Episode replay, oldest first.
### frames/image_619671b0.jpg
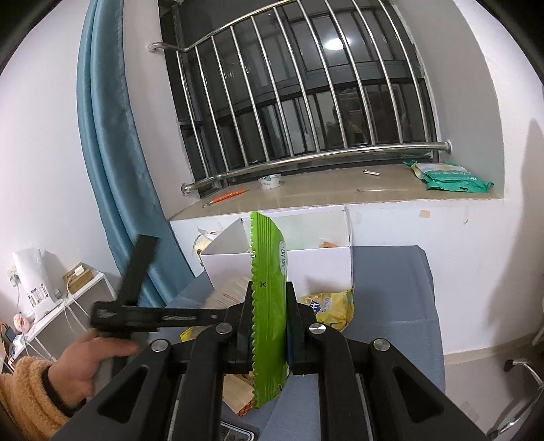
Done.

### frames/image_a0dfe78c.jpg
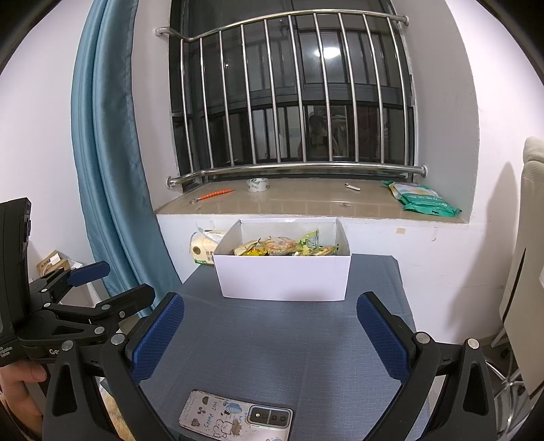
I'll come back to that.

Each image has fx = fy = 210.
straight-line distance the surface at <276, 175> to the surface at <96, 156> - 90.8 cm.
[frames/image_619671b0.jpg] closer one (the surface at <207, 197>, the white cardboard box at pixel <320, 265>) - The white cardboard box at pixel <320, 265>.
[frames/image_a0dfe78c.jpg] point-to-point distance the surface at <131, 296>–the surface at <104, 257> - 90.7 cm.
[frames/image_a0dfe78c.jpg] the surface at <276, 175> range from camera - 114.0 cm.
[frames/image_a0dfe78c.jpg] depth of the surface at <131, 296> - 12.7 cm.
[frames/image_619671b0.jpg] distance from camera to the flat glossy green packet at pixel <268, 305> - 7.9 cm.
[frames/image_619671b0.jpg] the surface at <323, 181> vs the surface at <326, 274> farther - The surface at <323, 181>.
